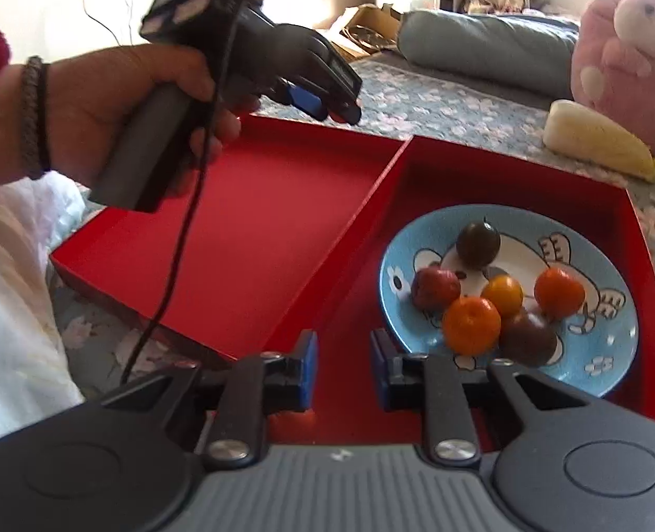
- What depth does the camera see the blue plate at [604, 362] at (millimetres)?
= 213
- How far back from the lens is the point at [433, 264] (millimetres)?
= 308
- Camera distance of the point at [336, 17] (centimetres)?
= 194.2
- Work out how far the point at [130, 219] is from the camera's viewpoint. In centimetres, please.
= 36.8
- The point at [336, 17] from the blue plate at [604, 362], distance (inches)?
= 90.9
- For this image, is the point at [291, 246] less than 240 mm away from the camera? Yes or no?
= no
